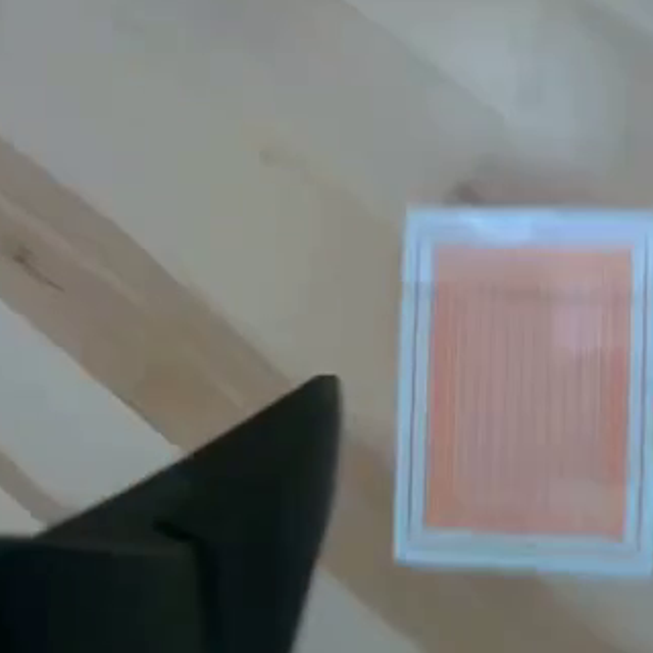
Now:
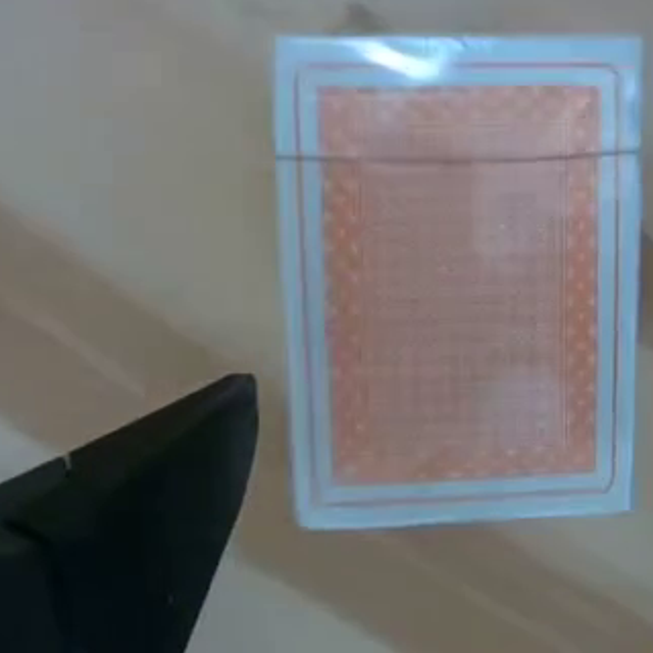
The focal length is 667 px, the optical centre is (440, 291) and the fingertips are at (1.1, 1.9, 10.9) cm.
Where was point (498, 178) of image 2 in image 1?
[557, 312]
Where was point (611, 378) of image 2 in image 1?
[638, 466]
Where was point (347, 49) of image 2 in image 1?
[457, 217]
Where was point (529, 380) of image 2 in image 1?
[575, 462]
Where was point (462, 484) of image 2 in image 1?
[521, 538]
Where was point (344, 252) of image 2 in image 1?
[444, 361]
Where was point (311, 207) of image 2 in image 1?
[422, 328]
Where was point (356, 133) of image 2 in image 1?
[458, 277]
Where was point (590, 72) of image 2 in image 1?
[626, 238]
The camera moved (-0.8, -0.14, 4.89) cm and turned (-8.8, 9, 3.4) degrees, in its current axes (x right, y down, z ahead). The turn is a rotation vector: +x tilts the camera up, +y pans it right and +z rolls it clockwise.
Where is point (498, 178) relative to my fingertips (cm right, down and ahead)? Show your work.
Match in image 1: (557, 312)
Lens distortion: small
Corrected for the turn = (557, 312) rotated by (8.8, -9, -3.4) degrees = (449, 206)
Shift in x = 449 - 498 = -49 px
Pixels from centre = 449 - 440 = 9 px
Depth = (focal length * move right - pixels from centre * move ahead) / shift = (667 * (-0.8) - 9 * 4.89) / (-49) = (-533.6 - 44.01) / (-49) = -577.61 / (-49) = 11.8 cm
Right of the camera = (x - centre x) * depth / focal length = (498 - 440) * 11.8 / 667 = 1.0 cm
Down from the camera = (y - centre y) * depth / focal length = (178 - 291) * 11.8 / 667 = -2.0 cm
Offset = (right, down, depth) - fingertips = (1.0, -2.0, 11.8) - (1.1, 1.9, 10.9) = (-0.1, -3.9, 0.9) cm
Between the fingers? no
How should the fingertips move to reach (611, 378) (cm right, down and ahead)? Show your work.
Match in image 1: (638, 466)
Lens distortion: small
Corrected for the turn = (638, 466) rotated by (8.8, -9, -3.4) degrees = (531, 348)
Shift in x = 531 - 611 = -80 px
Pixels from centre = 531 - 440 = 91 px
Depth = (focal length * move right - pixels from centre * move ahead) / shift = (667 * (-0.8) - 91 * 4.89) / (-80) = (-533.6 - 444.99) / (-80) = -978.59 / (-80) = 12.2 cm
Right of the camera = (x - centre x) * depth / focal length = (611 - 440) * 12.2 / 667 = 3.1 cm
Down from the camera = (y - centre y) * depth / focal length = (378 - 291) * 12.2 / 667 = 1.6 cm
Offset = (right, down, depth) - fingertips = (3.1, 1.6, 12.2) - (1.1, 1.9, 10.9) = (2.0, -0.3, 1.3) cm
Between the fingers? maybe
